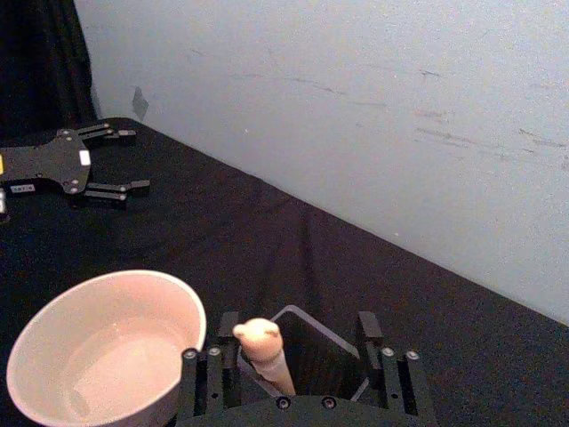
- depth from camera for point x=177, y=125
- approx. 0.717 metres
- Distance between point x=108, y=142 and point x=380, y=318 please
- approx. 0.354 metres
- distance from point x=184, y=39 to point x=177, y=125?
- approx. 0.174 metres
- Quick one: depth of point x=86, y=84?
- approx. 0.876 metres
- Which sits closer to the camera, point x=352, y=119 or point x=380, y=318, in this frame?
- point x=380, y=318
- Which one's further back, point x=184, y=39 or point x=108, y=142?
- point x=184, y=39
